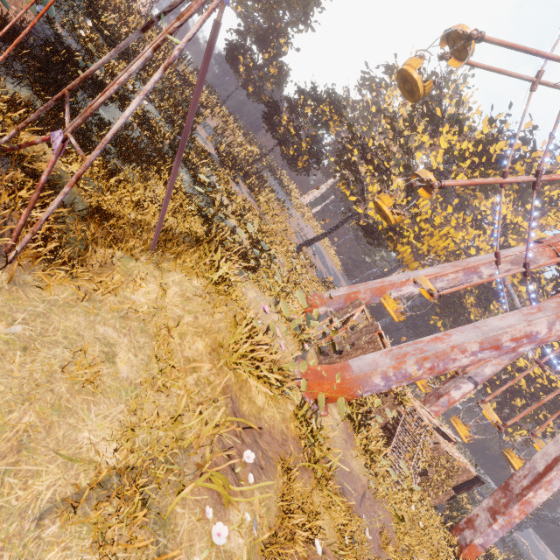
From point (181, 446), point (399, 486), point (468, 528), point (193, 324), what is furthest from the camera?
point (468, 528)

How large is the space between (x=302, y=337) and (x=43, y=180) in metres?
11.5

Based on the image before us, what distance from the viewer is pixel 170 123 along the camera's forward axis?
1784cm

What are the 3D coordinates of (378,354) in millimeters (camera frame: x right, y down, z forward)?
(4482, 3407, 12750)

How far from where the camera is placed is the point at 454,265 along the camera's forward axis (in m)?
18.5

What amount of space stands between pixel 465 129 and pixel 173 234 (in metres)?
22.1

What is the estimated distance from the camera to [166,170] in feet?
40.5

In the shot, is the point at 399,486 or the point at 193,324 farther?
the point at 399,486

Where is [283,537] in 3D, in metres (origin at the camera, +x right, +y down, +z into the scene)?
(0.08, 4.96, 5.39)

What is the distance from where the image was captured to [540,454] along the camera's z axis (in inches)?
611

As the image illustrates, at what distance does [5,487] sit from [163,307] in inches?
162

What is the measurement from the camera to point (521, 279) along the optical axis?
37.8m

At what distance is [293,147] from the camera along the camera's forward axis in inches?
1194

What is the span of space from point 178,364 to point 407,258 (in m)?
23.3

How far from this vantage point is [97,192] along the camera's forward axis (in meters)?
8.45

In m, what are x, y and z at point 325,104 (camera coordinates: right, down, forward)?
(4.40, -16.82, 26.84)

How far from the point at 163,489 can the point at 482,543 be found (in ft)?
69.6

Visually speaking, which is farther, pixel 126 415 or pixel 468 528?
pixel 468 528

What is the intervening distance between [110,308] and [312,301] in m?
15.3

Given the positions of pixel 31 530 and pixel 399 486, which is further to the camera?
pixel 399 486

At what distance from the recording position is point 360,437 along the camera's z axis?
43.6 ft

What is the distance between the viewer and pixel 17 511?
10.1ft

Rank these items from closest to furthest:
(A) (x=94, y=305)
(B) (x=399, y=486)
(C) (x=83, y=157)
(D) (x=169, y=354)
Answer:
(C) (x=83, y=157) → (A) (x=94, y=305) → (D) (x=169, y=354) → (B) (x=399, y=486)
